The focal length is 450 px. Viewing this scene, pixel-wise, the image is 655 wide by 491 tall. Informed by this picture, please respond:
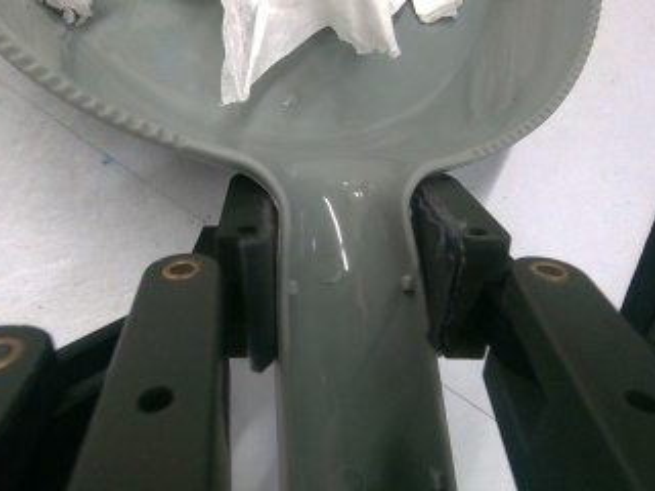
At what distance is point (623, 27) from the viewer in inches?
6.85

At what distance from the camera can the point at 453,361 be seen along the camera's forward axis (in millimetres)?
131

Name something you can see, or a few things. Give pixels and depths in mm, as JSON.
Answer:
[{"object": "dustpan", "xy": [308, 93], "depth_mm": 122}]

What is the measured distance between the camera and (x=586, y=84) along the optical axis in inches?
6.44

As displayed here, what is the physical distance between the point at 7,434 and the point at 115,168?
8.0 centimetres

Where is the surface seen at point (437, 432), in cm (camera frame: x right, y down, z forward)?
(1.9, 3.3, 7.9)

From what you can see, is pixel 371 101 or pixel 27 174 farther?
pixel 371 101

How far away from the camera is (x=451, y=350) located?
0.086m

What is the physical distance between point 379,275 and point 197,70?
7.1 centimetres

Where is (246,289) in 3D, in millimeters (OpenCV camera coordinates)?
(-14, 8, 78)

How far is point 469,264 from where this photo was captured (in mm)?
78

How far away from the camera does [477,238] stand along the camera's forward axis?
0.077m

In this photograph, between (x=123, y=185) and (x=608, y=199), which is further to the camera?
(x=608, y=199)

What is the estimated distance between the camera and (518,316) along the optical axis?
2.84 inches

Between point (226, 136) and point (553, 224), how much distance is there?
0.109 meters

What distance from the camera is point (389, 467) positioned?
0.076 metres

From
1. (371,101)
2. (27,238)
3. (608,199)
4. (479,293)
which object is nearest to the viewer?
(479,293)
